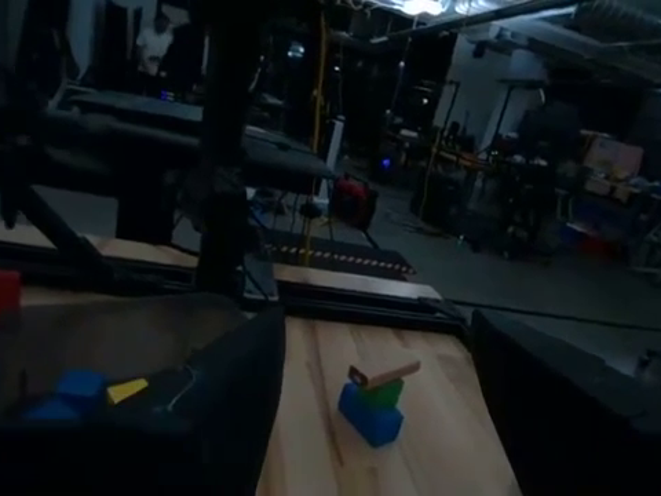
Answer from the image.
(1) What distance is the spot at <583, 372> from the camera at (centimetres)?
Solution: 7.0 cm
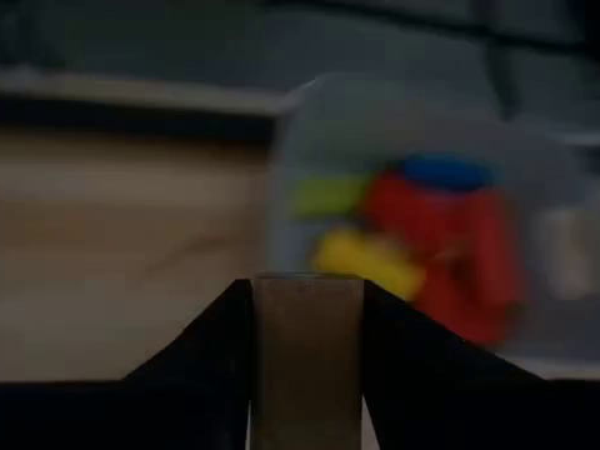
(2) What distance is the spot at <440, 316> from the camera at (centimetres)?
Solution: 24.8 cm
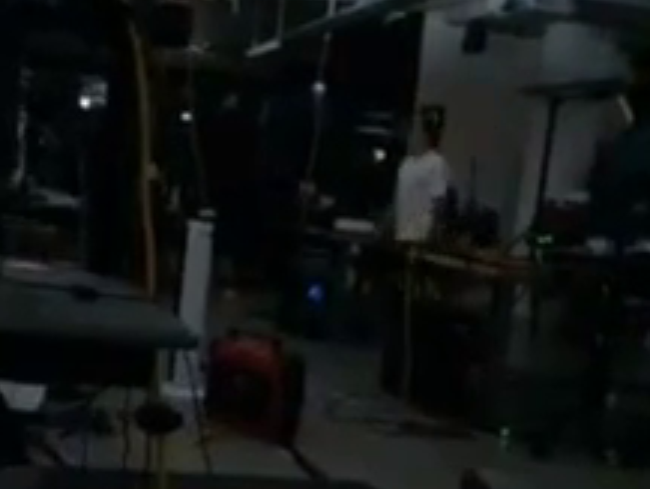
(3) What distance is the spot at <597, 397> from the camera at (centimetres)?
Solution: 476.8 cm
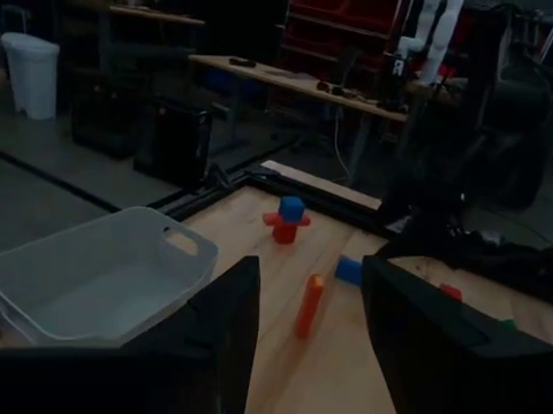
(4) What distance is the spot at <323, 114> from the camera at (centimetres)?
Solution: 382.0 cm
